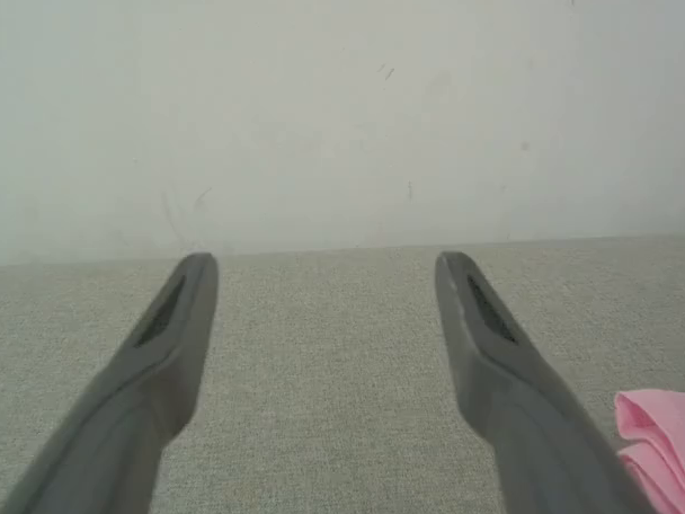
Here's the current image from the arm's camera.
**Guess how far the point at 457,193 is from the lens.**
Approximately 0.625 metres.

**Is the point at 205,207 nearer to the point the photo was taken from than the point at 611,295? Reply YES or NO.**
NO.

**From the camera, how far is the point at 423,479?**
Approximately 0.250 metres.

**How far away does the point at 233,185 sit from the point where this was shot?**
Approximately 0.600 metres.

